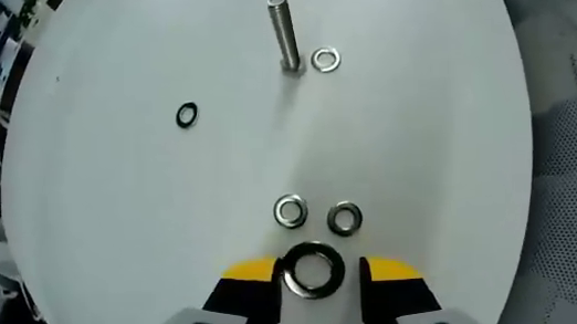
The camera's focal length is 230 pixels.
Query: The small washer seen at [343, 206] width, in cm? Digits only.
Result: 1.9
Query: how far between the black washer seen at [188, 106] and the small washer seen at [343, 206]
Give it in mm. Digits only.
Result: 122
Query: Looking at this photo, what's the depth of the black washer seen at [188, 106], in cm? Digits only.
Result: 14.2
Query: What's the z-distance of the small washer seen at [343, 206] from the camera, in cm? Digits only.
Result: 12.7
